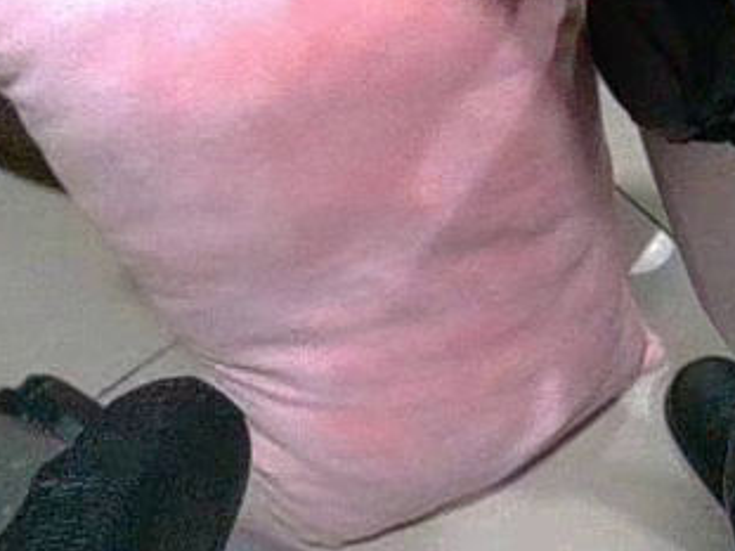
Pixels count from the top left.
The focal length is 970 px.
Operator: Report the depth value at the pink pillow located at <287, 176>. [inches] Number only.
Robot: 16.0
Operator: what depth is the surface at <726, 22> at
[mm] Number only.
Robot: 351
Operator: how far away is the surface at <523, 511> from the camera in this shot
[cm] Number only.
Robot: 58.4
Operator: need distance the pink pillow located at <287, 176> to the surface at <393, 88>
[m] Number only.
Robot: 0.056
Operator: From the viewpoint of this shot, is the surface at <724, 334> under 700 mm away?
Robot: yes
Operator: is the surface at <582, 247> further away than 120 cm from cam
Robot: no
